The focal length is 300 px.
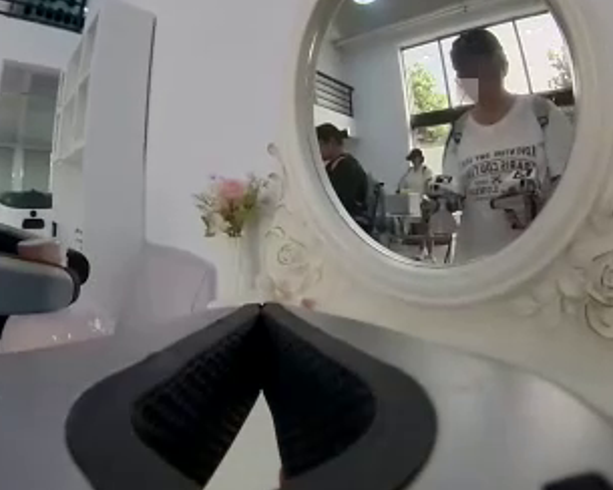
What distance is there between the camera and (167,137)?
0.95 meters

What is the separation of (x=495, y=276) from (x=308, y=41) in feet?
1.73

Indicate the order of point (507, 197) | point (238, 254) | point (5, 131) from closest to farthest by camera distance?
point (507, 197) < point (238, 254) < point (5, 131)

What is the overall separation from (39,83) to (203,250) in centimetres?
347.3

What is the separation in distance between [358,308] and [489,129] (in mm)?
350

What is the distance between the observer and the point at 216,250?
0.80m

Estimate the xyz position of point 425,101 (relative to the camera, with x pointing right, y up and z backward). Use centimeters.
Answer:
(19.9, 22.0, -44.2)

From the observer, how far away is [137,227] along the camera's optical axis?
1122mm

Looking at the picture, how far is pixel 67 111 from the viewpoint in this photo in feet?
3.88

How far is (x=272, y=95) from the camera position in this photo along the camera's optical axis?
60.2cm

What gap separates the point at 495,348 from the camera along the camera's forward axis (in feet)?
1.35

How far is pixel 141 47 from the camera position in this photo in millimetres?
987

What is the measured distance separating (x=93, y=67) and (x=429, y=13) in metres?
1.18

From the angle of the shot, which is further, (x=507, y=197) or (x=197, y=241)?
(x=197, y=241)

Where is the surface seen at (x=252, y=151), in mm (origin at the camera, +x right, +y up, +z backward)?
(-123, 211, -661)

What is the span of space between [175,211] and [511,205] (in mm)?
898

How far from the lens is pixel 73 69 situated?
1.14 meters

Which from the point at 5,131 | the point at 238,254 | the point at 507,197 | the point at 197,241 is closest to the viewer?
the point at 507,197

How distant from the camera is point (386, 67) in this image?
466mm

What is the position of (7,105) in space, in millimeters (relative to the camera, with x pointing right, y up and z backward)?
(-3113, 1240, -2013)

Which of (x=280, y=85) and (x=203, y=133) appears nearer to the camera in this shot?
(x=280, y=85)

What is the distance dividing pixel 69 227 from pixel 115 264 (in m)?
0.50

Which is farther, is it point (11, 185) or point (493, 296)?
point (11, 185)
